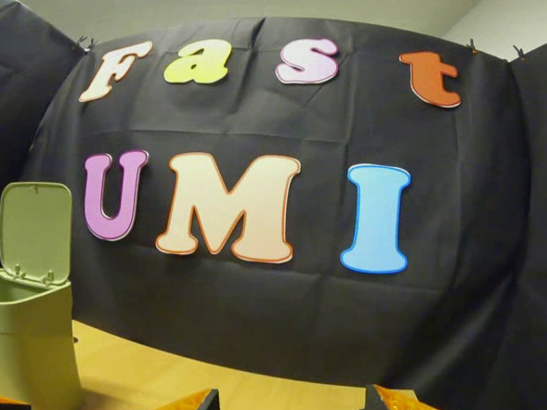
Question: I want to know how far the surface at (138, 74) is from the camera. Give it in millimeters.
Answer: 941 millimeters.

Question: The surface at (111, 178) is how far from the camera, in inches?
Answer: 33.6 inches.

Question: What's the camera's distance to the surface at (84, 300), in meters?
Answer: 0.803 meters.

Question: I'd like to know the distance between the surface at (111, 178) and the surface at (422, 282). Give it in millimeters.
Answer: 975 millimeters.

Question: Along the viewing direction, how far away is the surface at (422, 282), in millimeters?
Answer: 663 millimeters.

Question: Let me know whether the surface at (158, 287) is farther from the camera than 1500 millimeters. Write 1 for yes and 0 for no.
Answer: 0

